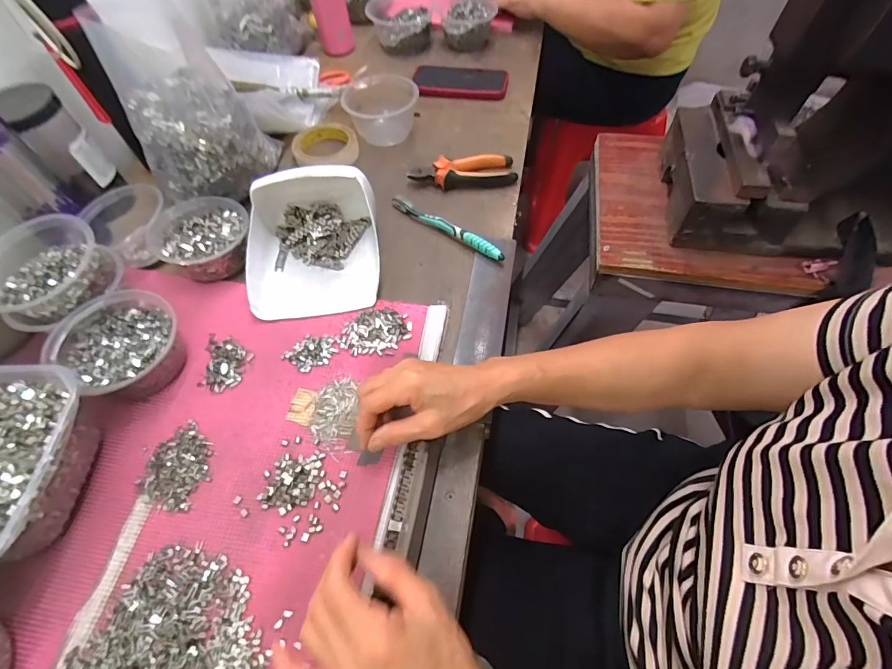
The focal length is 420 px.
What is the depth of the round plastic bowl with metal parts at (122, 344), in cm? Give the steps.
Edges: (41, 352), (187, 353)
Real size across the view ~ 15.2 cm
Apparent size = sqrt((187 - 41)**2 + (353 - 352)**2) = 146 px
Depth = focal length * real size / apparent size = 420 * 15.2 / 146 = 43.7 cm
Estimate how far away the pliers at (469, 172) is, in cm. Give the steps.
Edges: (407, 176), (516, 173)
Real size across the view ~ 15.7 cm
Apparent size = sqrt((516 - 407)**2 + (176 - 173)**2) = 109 px
Depth = focal length * real size / apparent size = 420 * 15.7 / 109 = 60.5 cm
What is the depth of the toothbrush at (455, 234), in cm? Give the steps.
Edges: (392, 199), (505, 258)
Real size across the view ~ 16.6 cm
Apparent size = sqrt((505 - 392)**2 + (258 - 199)**2) = 127 px
Depth = focal length * real size / apparent size = 420 * 16.6 / 127 = 54.9 cm
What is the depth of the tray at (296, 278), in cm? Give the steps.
Edges: (311, 165), (311, 317)
Real size across the view ~ 18.1 cm
Apparent size = 317 - 165 = 152 px
Depth = focal length * real size / apparent size = 420 * 18.1 / 152 = 50.0 cm
